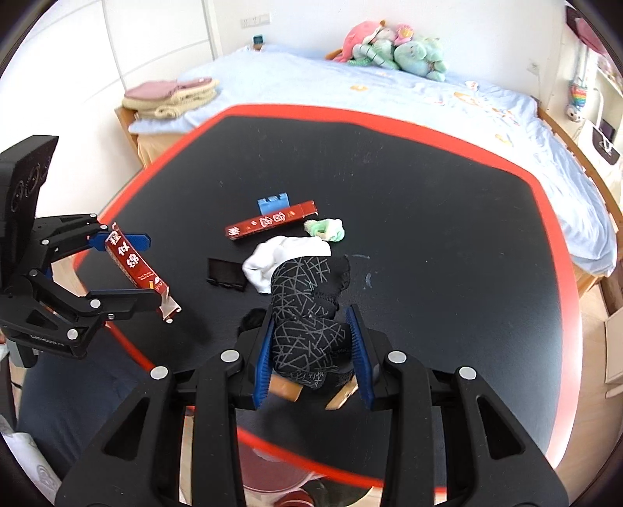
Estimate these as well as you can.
Verify: the spot at (285, 247) has smaller depth from the camera than the spot at (161, 266).
Answer:
Yes.
Camera-to-spot at (236, 406) range?
Answer:
6.5 cm.
What's nearer the camera in this picture, the spot at (454, 232) or the spot at (312, 272)?
Answer:
The spot at (312, 272).
How far does the spot at (483, 248) lie from the point of view of this shot?
Answer:
21.7 cm.
Distance of the spot at (207, 321) from the lens?
Answer:
19.2 cm.
Checking: how far is the spot at (285, 247) from the spot at (236, 406)?
Answer:
13.7 cm.
